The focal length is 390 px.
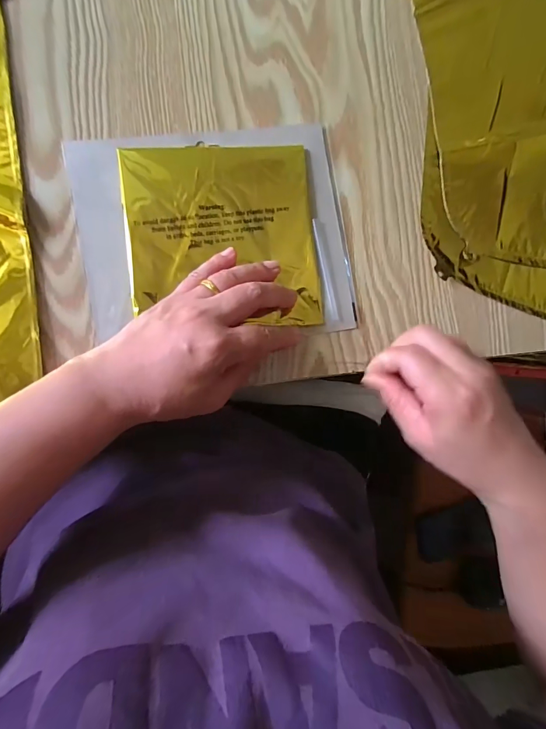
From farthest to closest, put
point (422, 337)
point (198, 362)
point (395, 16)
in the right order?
point (395, 16) > point (422, 337) > point (198, 362)

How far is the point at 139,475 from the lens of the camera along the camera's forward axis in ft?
1.171

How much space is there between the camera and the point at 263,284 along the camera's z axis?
0.861 ft

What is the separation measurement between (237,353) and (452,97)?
0.987ft

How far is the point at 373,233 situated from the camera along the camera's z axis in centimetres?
31.7

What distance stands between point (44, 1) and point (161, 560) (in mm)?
400

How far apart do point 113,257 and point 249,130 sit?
0.145 m

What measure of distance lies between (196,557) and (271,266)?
0.207 metres

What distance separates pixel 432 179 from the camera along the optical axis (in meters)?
0.326

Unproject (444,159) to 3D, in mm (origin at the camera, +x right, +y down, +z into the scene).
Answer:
(144, -172, 327)

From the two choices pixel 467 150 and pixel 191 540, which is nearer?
pixel 191 540

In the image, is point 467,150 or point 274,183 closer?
point 274,183

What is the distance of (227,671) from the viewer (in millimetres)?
173

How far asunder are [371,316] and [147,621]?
0.249m

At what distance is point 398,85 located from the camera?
0.326 meters

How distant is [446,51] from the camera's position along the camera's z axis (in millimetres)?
337

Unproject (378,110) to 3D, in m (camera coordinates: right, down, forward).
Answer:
(0.088, -0.210, 0.321)

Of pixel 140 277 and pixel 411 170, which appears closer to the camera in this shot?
pixel 140 277

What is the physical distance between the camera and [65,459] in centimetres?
22.5

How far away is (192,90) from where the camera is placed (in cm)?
29.8

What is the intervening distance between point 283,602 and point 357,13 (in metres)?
0.438

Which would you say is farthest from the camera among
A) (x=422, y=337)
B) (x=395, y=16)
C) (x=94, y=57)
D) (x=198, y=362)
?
(x=395, y=16)

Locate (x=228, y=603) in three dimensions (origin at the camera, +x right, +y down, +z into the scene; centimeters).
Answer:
(-2.3, 12.7, 20.7)
